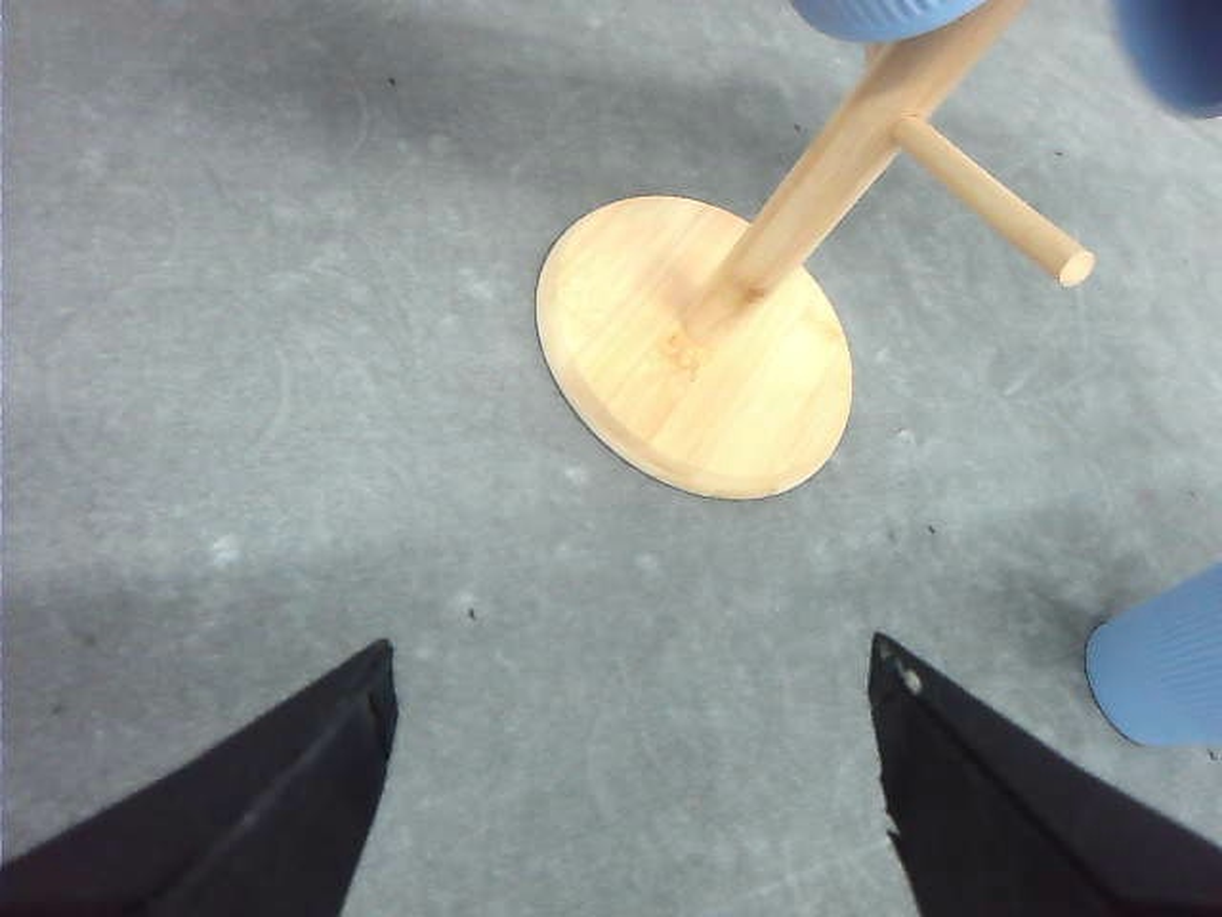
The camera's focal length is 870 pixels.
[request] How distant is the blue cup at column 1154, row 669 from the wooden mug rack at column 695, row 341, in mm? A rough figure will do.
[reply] ~237 millimeters
